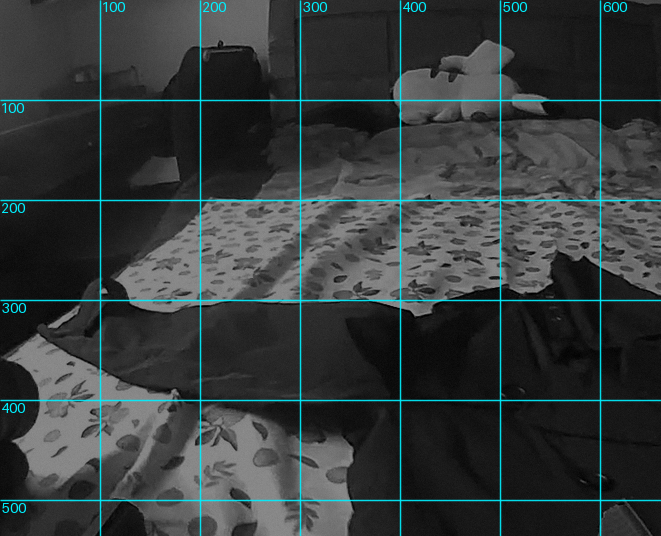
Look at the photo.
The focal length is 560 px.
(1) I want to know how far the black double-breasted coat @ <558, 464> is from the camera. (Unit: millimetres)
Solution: 348 millimeters
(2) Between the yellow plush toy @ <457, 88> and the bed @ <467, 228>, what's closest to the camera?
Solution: the bed
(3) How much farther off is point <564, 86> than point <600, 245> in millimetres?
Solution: 983 millimeters
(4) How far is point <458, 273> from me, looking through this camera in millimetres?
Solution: 712 millimeters
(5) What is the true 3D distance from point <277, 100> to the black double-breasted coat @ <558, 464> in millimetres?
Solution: 1779 millimeters
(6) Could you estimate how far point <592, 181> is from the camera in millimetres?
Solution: 1172 millimeters
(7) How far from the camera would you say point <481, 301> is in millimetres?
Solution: 576 millimeters
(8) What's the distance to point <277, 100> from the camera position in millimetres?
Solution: 1930 millimeters
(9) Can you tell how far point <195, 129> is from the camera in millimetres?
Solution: 1281 millimeters
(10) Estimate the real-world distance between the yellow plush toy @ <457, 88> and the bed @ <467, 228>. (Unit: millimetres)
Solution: 947 millimeters
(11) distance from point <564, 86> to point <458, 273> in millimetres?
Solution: 1389 millimeters
